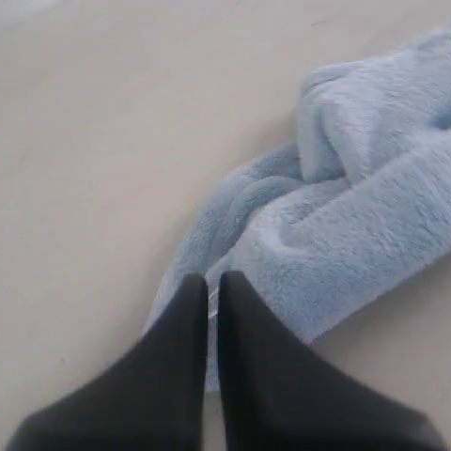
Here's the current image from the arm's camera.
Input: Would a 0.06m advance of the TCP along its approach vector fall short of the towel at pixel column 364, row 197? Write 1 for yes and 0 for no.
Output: 1
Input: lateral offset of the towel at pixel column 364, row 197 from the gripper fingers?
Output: 3.2in right, roughly.
